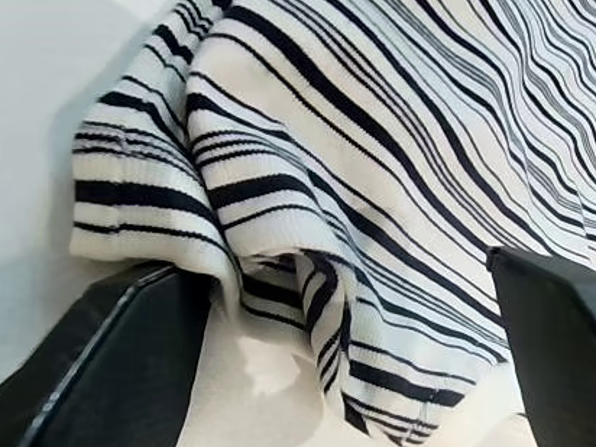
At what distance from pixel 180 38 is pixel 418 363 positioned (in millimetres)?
102

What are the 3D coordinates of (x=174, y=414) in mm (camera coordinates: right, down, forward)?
(-22, 35, 83)

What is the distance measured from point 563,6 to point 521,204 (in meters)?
0.129

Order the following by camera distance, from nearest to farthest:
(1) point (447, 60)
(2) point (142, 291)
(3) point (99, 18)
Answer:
1. (2) point (142, 291)
2. (3) point (99, 18)
3. (1) point (447, 60)

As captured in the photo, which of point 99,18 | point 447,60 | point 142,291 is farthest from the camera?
point 447,60

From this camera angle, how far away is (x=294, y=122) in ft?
0.378

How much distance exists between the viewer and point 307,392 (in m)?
0.110

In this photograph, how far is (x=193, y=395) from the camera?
3.87 inches

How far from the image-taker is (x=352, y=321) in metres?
0.108

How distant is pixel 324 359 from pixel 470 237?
71 mm

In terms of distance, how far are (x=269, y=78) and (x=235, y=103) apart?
0.014 meters

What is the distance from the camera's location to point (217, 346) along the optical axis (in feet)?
0.340

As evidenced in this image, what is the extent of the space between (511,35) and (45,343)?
19.4 cm

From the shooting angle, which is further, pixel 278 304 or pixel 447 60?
pixel 447 60

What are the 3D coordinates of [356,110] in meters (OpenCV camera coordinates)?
(0.017, -0.032, 0.124)

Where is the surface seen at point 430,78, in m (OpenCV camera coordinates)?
(0.045, -0.049, 0.145)

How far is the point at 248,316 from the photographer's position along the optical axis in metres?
0.104

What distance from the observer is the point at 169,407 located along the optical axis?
8.0 centimetres

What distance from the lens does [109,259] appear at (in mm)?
84

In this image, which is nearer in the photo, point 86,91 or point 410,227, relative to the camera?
point 86,91

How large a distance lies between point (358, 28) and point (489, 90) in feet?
0.222

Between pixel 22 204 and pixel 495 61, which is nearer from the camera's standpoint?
pixel 22 204

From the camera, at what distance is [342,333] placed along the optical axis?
0.103 meters
